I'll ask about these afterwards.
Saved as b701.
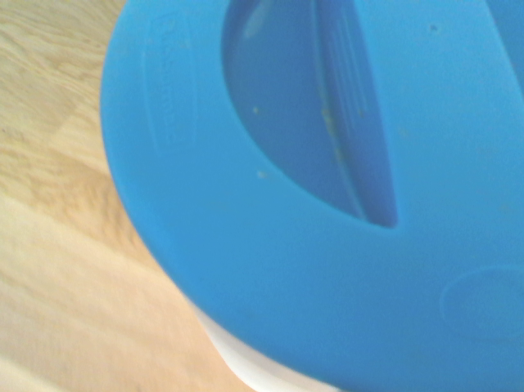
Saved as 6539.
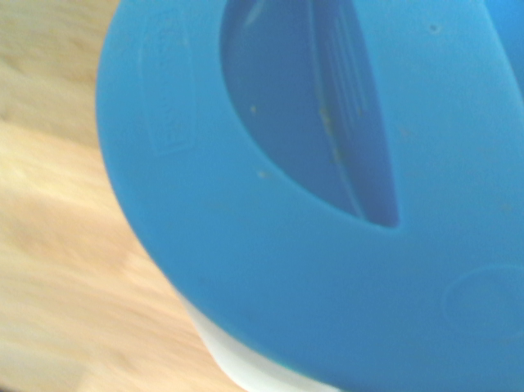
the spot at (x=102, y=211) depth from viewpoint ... 42.5 centimeters.
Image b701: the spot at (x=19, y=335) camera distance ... 34.1 centimeters.
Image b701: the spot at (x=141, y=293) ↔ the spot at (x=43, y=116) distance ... 16.5 centimeters.
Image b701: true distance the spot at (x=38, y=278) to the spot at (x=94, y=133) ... 11.7 centimeters.
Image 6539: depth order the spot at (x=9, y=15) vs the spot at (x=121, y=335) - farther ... The spot at (x=9, y=15).
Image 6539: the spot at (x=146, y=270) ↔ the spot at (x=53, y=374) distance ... 10.2 centimeters.
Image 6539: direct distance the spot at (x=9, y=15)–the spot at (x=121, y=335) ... 32.6 centimeters.
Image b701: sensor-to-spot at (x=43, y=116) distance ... 39.9 centimeters.
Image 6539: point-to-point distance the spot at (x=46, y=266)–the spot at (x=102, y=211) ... 6.2 centimeters.
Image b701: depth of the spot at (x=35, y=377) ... 33.3 centimeters.
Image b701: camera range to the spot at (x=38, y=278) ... 35.5 centimeters.
